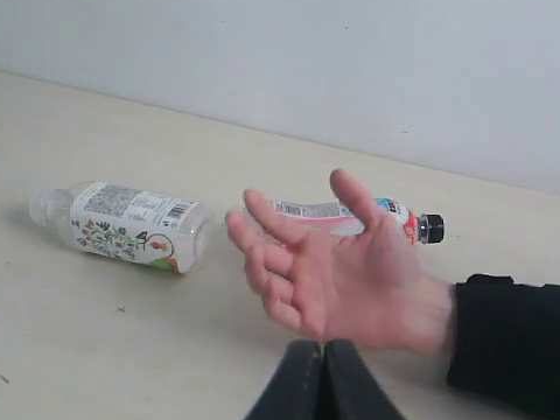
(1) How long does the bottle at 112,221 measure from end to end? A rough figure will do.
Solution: 184 millimeters
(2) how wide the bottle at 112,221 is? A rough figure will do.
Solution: 68 millimeters
